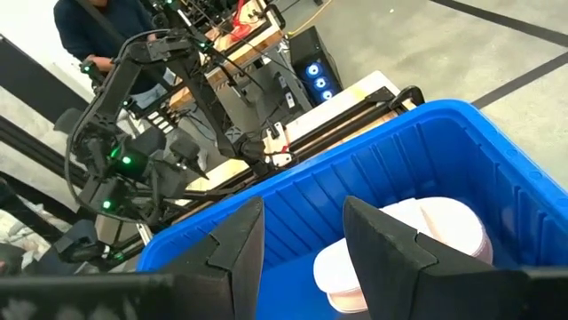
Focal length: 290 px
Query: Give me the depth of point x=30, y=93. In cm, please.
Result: 301.8 cm
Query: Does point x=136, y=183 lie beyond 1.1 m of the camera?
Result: no
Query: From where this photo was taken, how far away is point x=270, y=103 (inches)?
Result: 92.3 in
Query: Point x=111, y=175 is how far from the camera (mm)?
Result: 505 mm
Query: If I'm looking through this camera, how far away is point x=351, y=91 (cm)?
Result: 83.0 cm
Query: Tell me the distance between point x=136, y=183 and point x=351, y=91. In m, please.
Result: 0.602 m
